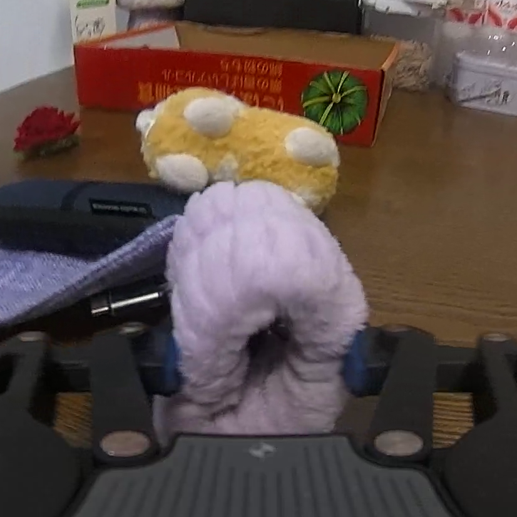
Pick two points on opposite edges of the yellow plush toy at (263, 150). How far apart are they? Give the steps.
Physical size ≈ 9.8 cm
Opposite edges: (138, 130), (340, 163)
Apparent size = √((340 - 138)² + (163 - 130)²) = 205 px
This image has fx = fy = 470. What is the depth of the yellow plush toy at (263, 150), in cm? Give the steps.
Depth = focal length · physical size / apparent size = 470 · 9.8 / 205 = 22.5 cm
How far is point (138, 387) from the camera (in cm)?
7.3
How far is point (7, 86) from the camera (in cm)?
94.1
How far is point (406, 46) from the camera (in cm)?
59.2
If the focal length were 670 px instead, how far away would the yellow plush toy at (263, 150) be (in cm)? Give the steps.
Depth = focal length · physical size / apparent size = 670 · 9.8 / 205 = 32.0 cm
